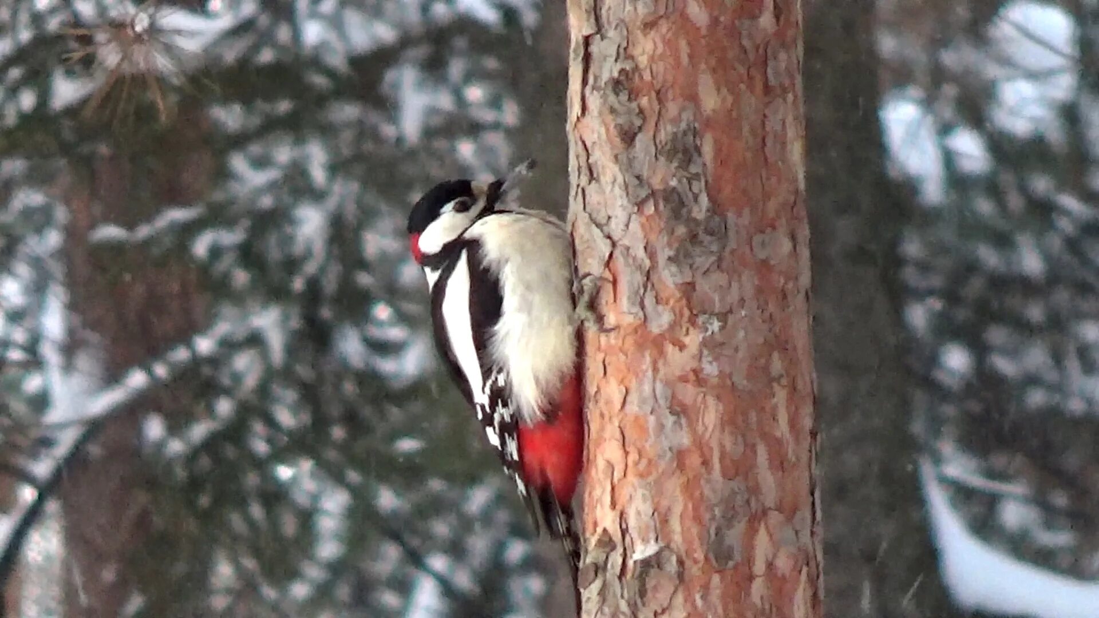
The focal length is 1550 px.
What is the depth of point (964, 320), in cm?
103.6
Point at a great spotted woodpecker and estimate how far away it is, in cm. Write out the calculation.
Pixel: (510, 332)
Endpoints: (464, 181), (573, 573)
Span in pixels = √((573 − 464)² + (573 − 181)²) = 407 px
Actual span ≈ 21.5 cm
Depth = focal length × actual span / span in pixels = 1550 × 21.5 / 407 = 81.9 cm
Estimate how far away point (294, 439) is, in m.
1.126
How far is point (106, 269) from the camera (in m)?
1.147
